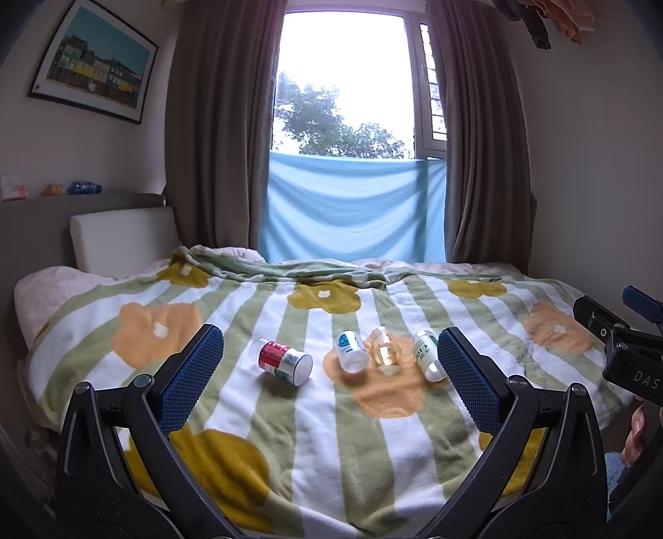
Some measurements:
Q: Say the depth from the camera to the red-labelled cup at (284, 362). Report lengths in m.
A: About 0.439 m.
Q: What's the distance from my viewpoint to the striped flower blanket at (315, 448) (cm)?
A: About 29.3 cm.
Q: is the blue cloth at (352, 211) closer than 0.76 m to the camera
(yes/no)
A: No.
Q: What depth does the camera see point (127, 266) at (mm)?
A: About 792 mm.
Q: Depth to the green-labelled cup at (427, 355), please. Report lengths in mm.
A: About 449 mm.
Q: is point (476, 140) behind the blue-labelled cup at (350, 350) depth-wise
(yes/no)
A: Yes.
